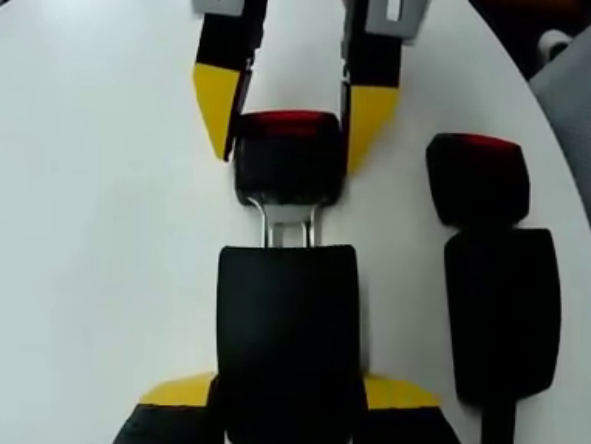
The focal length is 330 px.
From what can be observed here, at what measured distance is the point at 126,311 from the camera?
134 millimetres

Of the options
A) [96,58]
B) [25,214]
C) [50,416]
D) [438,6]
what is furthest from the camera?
[438,6]

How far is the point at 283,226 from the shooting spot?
15.1cm

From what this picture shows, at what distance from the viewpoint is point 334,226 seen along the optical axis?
0.152m

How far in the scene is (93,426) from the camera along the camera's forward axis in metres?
0.109

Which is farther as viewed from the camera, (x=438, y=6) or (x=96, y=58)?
(x=438, y=6)

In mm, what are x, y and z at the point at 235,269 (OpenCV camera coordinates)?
(-20, 16, 109)

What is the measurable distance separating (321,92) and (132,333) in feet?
0.555

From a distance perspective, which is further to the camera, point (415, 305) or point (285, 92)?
point (285, 92)

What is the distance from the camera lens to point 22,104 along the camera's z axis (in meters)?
0.201

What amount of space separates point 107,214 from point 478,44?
1.021ft

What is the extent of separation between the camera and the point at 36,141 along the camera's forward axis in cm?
18.0

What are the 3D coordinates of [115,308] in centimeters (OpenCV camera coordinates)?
(-8.5, 4.1, 13.4)

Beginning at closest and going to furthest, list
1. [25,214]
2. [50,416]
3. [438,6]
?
[50,416] < [25,214] < [438,6]

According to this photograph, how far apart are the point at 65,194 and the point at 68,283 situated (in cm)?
5.7

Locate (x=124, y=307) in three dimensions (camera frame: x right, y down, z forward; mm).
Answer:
(-79, 40, 135)

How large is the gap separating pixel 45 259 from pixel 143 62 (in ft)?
0.520

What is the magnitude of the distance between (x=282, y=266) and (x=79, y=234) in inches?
4.71

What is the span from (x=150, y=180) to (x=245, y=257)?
0.286 feet

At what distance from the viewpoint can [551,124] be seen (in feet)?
0.658

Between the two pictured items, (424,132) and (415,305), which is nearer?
(415,305)

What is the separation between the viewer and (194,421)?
6.9 centimetres

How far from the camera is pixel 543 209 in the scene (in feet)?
0.514
